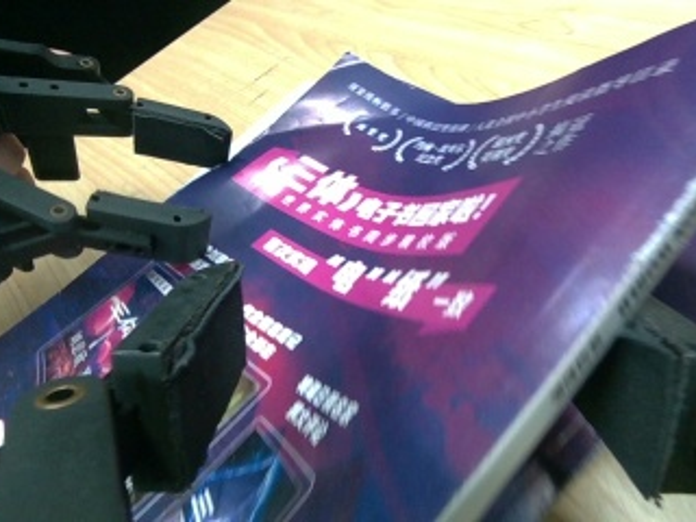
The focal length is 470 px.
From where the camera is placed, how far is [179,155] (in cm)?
20.5

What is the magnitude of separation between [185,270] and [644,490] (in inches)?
6.19

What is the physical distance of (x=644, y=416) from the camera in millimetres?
69

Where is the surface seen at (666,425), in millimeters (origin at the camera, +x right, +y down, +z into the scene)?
(45, 23, 65)

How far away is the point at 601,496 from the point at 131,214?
0.16m

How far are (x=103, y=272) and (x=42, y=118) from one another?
0.212 feet

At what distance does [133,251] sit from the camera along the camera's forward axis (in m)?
0.16

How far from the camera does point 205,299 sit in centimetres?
8.1

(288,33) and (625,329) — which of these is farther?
(288,33)

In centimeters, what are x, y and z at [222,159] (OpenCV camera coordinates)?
(-5.4, -4.4, 20.7)

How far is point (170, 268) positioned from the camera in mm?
184

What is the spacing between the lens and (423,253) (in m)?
0.14

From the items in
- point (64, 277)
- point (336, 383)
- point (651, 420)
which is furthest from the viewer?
point (64, 277)

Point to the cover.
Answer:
[420, 270]

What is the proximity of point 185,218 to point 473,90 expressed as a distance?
157 mm

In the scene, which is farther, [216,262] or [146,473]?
[216,262]

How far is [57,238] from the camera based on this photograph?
6.02 inches

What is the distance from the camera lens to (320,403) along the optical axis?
0.422 feet
